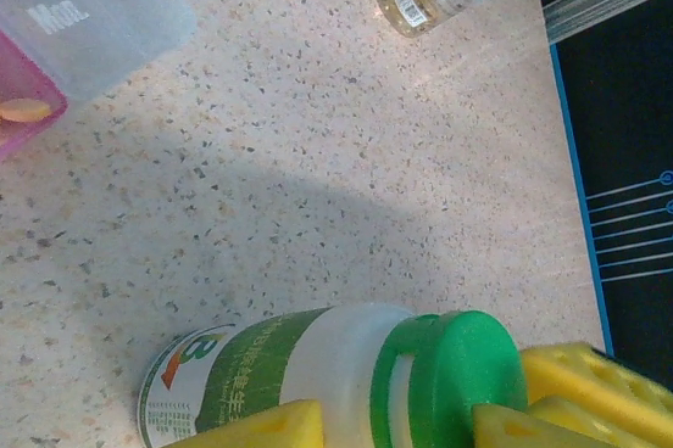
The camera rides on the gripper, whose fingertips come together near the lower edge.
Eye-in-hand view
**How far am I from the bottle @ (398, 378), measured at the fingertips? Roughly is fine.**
1 cm

